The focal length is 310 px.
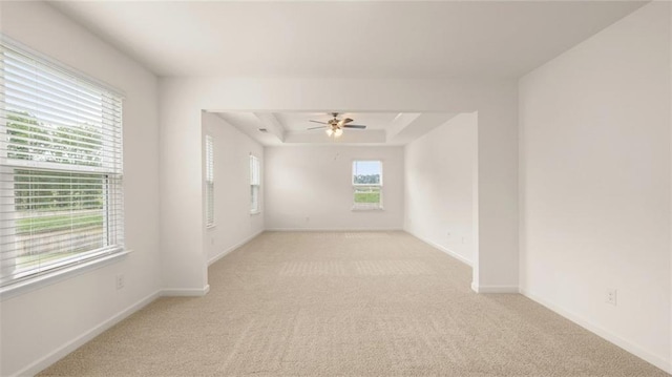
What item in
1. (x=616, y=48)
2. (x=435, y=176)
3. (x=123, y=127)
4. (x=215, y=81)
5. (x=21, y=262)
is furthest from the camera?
(x=435, y=176)

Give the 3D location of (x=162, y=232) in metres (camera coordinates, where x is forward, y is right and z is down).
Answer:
(3.49, -1.94, 0.49)

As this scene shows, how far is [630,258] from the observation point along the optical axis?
2.30 metres

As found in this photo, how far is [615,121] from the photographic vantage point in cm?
243

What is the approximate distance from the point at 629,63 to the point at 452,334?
2466 millimetres

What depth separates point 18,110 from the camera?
1.93 meters

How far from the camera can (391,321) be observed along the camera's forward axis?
281 centimetres

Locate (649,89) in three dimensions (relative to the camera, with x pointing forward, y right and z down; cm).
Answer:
(219, 219, -69)

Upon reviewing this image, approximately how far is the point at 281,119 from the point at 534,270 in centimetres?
498

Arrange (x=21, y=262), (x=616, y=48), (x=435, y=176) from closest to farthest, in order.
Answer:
(x=21, y=262), (x=616, y=48), (x=435, y=176)

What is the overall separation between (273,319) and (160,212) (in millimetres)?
1783

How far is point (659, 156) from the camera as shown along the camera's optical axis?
6.93ft

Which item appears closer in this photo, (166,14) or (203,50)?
(166,14)

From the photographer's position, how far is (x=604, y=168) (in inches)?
99.5

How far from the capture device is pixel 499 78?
141 inches

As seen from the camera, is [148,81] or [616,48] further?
[148,81]

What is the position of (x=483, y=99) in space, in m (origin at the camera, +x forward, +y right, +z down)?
(3.61, 1.70, -1.03)

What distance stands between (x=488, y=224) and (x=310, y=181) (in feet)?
18.8

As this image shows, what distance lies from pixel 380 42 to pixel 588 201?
2237mm

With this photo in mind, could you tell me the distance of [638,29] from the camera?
7.37 feet

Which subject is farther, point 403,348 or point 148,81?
point 148,81

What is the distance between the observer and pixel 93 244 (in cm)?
263

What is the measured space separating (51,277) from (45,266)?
10 cm
